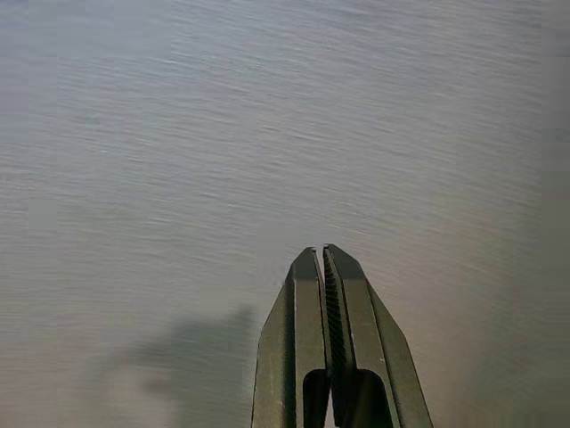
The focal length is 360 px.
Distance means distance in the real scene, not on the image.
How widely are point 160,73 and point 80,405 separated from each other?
294 millimetres

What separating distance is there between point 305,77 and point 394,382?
7.28 inches

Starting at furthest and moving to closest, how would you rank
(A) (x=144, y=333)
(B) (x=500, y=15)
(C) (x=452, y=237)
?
(A) (x=144, y=333) → (C) (x=452, y=237) → (B) (x=500, y=15)

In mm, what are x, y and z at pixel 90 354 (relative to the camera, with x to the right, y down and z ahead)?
(-163, 120, 298)

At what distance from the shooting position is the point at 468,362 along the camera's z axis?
25.9 centimetres

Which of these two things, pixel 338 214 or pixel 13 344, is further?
pixel 13 344

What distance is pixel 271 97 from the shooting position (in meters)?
0.221

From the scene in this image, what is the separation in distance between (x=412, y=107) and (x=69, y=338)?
316 mm

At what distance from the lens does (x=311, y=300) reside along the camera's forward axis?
8.3 cm

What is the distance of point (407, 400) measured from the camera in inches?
2.60

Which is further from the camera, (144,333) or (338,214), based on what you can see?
(144,333)

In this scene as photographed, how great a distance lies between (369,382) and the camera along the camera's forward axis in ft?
0.229

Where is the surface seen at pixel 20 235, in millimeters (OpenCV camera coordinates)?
(-201, 20, 271)

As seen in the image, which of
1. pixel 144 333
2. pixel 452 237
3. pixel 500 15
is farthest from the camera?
pixel 144 333

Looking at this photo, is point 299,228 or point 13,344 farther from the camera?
point 13,344

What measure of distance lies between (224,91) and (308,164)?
69 millimetres

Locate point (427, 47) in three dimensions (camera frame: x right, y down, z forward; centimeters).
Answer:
(8.0, -9.1, 20.3)

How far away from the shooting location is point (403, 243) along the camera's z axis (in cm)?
23.9

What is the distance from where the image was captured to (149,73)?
0.226 metres

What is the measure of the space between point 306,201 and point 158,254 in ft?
0.375

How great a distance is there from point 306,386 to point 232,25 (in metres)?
0.206

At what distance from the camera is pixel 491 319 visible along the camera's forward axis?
0.812 ft

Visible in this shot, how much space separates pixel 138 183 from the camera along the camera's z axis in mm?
246
